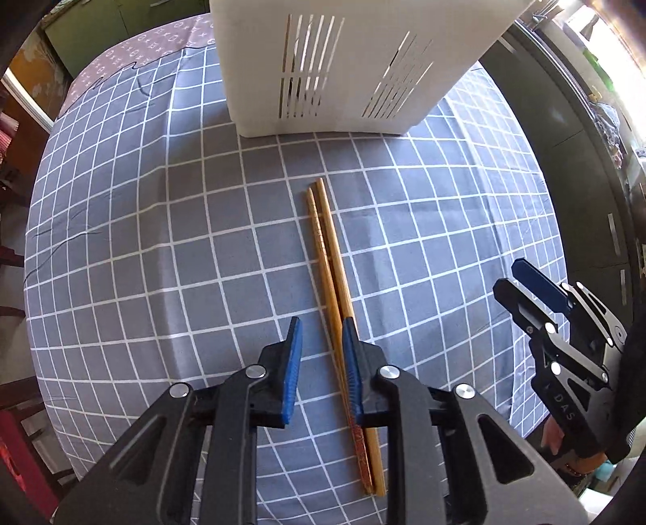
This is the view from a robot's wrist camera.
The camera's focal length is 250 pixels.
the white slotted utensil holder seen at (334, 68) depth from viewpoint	95 mm
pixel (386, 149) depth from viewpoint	166 mm
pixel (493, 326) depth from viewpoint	165 mm
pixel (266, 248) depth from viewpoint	142 mm
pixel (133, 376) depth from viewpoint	116 mm
